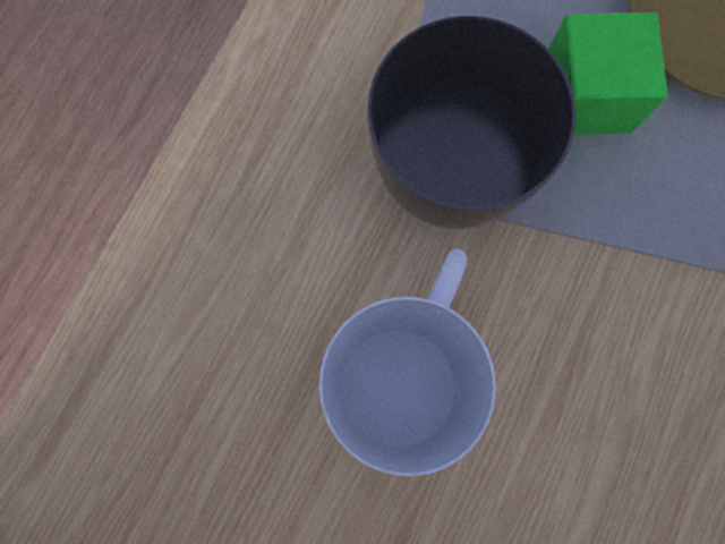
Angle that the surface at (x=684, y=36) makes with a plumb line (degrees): 90 deg
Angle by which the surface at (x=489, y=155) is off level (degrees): 0 deg
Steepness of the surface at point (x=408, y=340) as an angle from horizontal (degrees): 0 deg
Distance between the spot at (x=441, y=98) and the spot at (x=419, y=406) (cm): 19.3 cm
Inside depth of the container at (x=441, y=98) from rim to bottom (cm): 5.7 cm
